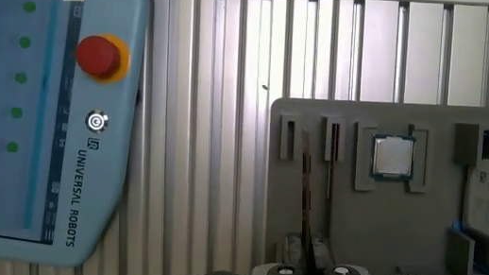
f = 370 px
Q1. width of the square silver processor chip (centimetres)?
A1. 3.2 centimeters

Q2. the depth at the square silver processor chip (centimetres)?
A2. 31.3 centimeters

